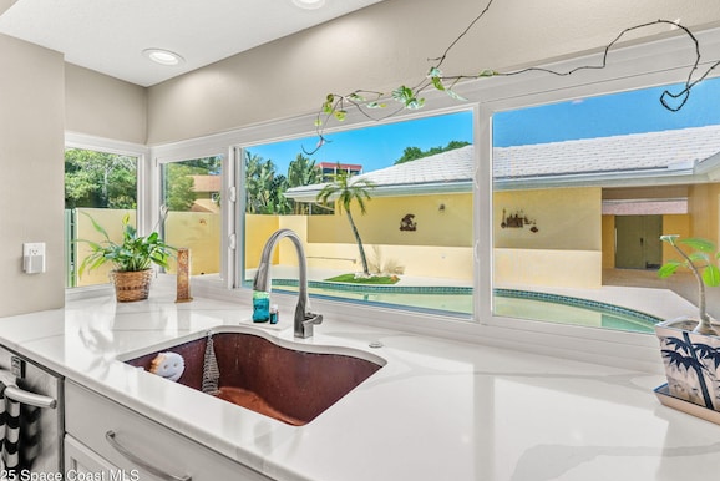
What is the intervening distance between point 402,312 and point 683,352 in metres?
0.88

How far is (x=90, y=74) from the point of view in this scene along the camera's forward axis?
211 centimetres

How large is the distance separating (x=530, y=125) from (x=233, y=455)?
1.30m

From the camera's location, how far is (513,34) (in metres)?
1.17

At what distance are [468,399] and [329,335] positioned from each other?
65 cm

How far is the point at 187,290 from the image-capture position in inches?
80.4

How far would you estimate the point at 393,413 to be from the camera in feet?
2.80

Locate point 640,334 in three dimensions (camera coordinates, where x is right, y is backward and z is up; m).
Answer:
(0.84, -1.10, -0.28)

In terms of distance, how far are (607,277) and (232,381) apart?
57.4 inches

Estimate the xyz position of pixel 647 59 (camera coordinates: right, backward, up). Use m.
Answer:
(0.84, -1.05, 0.53)

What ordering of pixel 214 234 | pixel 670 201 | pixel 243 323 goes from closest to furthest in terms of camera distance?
pixel 670 201 < pixel 243 323 < pixel 214 234

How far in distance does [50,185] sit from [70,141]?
1.41 feet

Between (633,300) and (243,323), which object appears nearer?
(633,300)

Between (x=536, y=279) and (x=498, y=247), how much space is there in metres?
0.17

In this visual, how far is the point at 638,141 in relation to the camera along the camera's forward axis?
1118 mm

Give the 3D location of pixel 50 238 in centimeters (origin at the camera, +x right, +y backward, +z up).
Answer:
(-149, -183, 1)

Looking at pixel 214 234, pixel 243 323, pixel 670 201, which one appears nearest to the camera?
pixel 670 201

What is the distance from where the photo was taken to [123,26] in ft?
5.39

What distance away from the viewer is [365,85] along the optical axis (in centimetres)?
147

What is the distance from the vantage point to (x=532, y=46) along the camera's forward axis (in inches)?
45.1

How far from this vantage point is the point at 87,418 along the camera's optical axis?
1091mm

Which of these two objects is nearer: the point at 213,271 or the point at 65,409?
the point at 65,409

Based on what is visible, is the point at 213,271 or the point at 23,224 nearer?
the point at 23,224
